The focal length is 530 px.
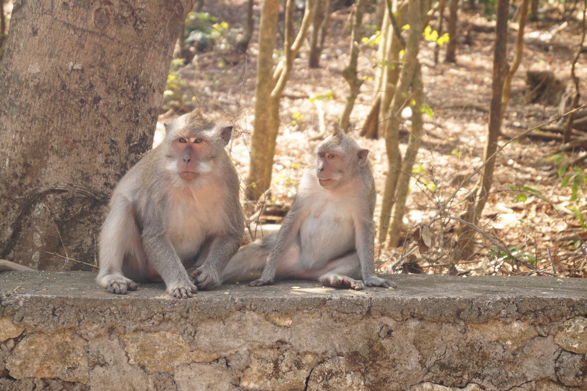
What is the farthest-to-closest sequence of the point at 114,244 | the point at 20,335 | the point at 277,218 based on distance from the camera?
1. the point at 277,218
2. the point at 114,244
3. the point at 20,335

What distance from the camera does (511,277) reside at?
369 cm

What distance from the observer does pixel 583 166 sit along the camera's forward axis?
28.4 ft

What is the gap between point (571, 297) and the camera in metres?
2.84

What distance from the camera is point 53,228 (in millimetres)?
3680

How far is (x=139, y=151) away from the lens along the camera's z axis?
4.01 metres

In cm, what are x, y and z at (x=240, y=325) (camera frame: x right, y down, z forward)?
(-28, 68, 277)

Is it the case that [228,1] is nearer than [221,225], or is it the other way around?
[221,225]

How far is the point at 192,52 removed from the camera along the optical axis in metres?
14.5

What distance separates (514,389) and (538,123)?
29.6 feet

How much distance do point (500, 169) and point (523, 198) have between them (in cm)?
445

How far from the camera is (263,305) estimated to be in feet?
9.08

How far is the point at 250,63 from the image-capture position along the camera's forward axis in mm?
13969

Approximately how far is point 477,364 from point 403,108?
3656 millimetres

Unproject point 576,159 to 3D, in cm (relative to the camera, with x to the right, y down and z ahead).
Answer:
(420, -53, 790)

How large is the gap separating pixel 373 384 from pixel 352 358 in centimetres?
18

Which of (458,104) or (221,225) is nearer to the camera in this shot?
(221,225)

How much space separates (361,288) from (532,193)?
235 cm

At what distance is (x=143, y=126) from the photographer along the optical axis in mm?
3996

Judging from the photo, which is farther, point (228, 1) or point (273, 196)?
point (228, 1)

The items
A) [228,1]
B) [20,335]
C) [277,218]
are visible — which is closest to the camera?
[20,335]

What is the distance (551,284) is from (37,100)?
3.61 m

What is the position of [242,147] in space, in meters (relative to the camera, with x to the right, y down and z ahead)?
(-0.96, -0.90, 9.93)
